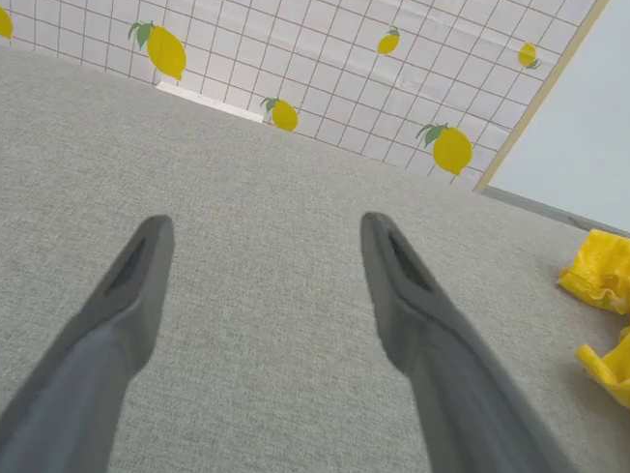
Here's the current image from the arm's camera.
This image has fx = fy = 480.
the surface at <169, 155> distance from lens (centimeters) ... 31.0
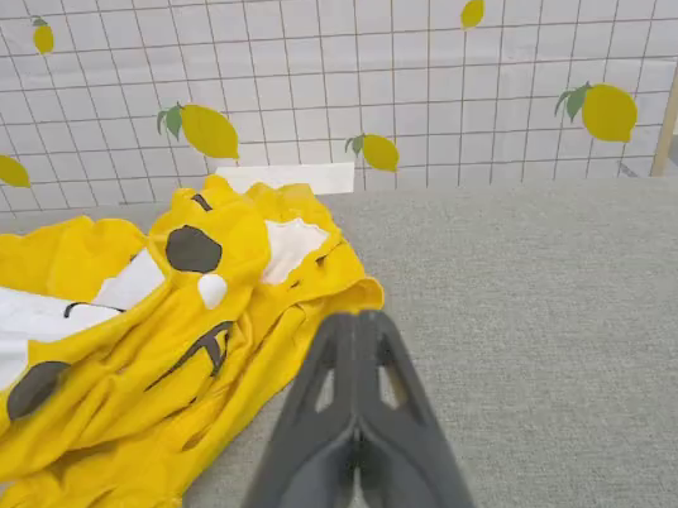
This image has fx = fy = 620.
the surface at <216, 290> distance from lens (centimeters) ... 28.1
